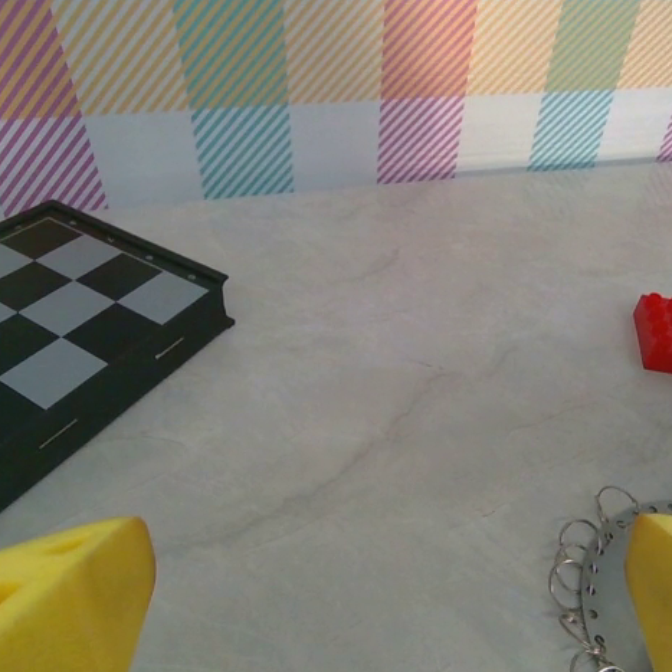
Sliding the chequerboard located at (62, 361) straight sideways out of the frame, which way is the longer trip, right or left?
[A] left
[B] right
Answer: [B]
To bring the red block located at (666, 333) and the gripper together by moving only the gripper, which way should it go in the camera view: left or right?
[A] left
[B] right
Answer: [B]
